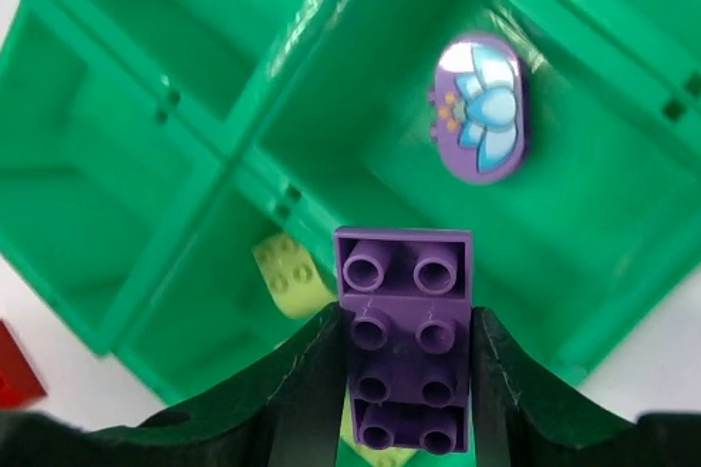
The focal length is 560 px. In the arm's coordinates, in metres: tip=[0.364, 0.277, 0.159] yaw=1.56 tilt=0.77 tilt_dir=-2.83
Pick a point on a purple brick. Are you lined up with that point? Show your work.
Purple brick: at (404, 276)
Where the gripper would land if it went straight down: (409, 316)
Error right in the picture: about 0.002 m
Error up in the picture: about 0.013 m
Picture right, in the arm's axes = (cos(yaw), sin(yaw)) = (cos(1.56), sin(1.56)) = (0.011, 1.000)
Picture up, in the arm's axes = (-sin(yaw), cos(yaw)) = (-1.000, 0.011)
Move = error right * picture right + error up * picture up = 0.002 * (0.011, 1.000) + 0.013 * (-1.000, 0.011) = (-0.013, 0.002) m
Target = tip + move = (0.364, 0.277) + (-0.013, 0.002) = (0.351, 0.279) m
Length of the move = sqrt((-0.013)^2 + 0.002^2) = 0.013 m
Lined up (within 0.02 m)? 0.013 < 0.02, so yes
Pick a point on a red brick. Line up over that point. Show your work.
Red brick: at (2, 365)
Where the gripper would land if it went straight down: (409, 316)
Error right in the picture: about -0.339 m
Error up in the picture: about -0.096 m
Picture right, in the arm's axes = (cos(yaw), sin(yaw)) = (cos(1.56), sin(1.56)) = (0.011, 1.000)
Picture up, in the arm's axes = (-sin(yaw), cos(yaw)) = (-1.000, 0.011)
Move = error right * picture right + error up * picture up = -0.339 * (0.011, 1.000) + (-0.096) * (-1.000, 0.011) = (0.092, -0.340) m
Target = tip + move = (0.364, 0.277) + (0.092, -0.340) = (0.456, -0.063) m
Length of the move = sqrt(0.092^2 + (-0.340)^2) = 0.352 m
Lined up already (within 0.02 m)? 0.352 >= 0.02, so no
